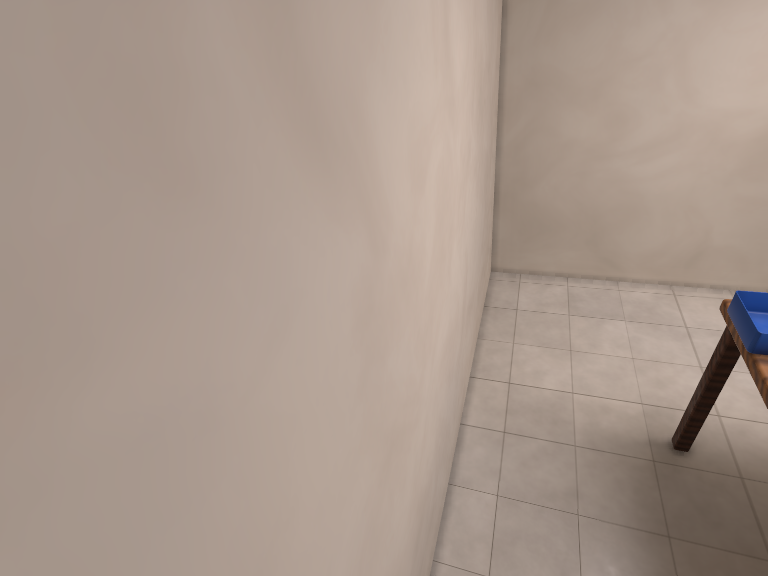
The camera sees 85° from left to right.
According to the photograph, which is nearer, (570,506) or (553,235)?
(570,506)

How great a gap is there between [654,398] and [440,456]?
1188 mm

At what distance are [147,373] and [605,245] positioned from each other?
2.798 metres

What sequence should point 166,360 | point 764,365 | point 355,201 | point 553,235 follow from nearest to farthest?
point 166,360 → point 355,201 → point 764,365 → point 553,235

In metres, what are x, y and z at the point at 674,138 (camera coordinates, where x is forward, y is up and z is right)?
(2.144, 0.769, 1.494)

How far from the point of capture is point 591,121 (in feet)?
7.261

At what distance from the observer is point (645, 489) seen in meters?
1.639

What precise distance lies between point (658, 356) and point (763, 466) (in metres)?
0.624

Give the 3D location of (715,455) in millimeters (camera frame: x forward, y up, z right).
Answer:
(1716, -689, 1364)

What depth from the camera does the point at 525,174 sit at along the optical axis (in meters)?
2.481

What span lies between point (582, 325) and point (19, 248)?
2.594m

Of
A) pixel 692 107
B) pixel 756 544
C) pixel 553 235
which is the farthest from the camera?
pixel 553 235

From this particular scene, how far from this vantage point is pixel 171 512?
0.945 ft

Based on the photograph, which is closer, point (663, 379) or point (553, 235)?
point (663, 379)

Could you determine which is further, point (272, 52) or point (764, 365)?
point (764, 365)

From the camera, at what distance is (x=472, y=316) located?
2059 mm

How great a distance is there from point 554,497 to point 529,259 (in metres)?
1.567

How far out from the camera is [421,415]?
1.082 m

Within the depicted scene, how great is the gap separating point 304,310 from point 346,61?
0.290 meters

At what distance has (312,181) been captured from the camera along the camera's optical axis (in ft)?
1.415

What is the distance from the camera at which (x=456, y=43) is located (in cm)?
106.9

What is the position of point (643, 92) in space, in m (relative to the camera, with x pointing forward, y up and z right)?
(2.070, 0.971, 1.288)

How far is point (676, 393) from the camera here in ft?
6.479
